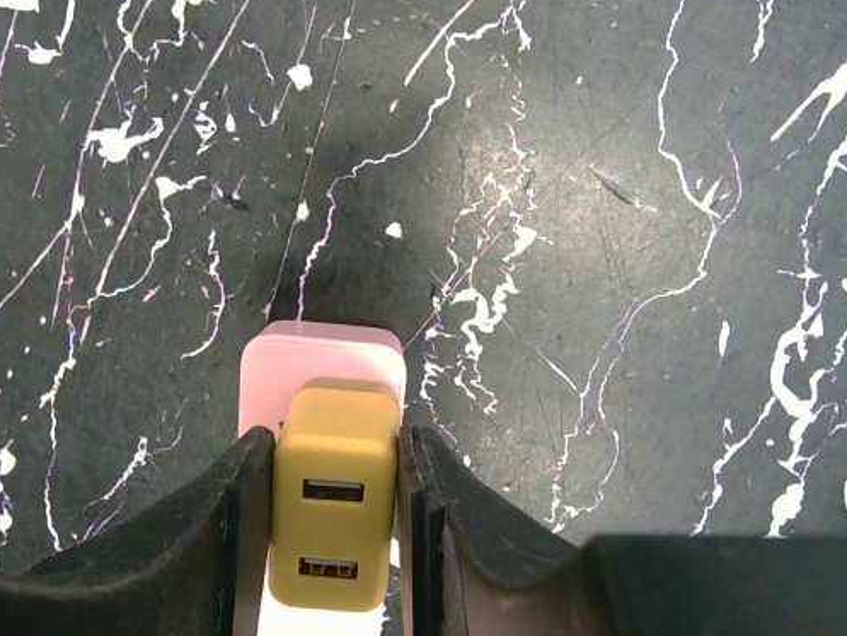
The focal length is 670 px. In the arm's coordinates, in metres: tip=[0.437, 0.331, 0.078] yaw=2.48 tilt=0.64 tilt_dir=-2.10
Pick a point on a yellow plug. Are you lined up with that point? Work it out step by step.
Yellow plug: at (333, 502)
Spot straight below the gripper: (338, 438)
Error right in the image ≈ 0.001 m
Error up in the image ≈ -0.008 m
Image right, in the arm's axes = (cos(yaw), sin(yaw)) = (cos(2.48), sin(2.48)) = (-0.789, 0.614)
Image up, in the arm's axes = (-sin(yaw), cos(yaw)) = (-0.614, -0.789)
Move = error right · image right + error up · image up = 0.001 · (-0.789, 0.614) + (-0.008) · (-0.614, -0.789) = (0.004, 0.007) m
Target = tip + move = (0.437, 0.331) + (0.004, 0.007) = (0.441, 0.338) m
Length of the move = √(0.004² + 0.007²) = 0.008 m
Lined up (within 0.02 m)? 0.008 < 0.02, so yes
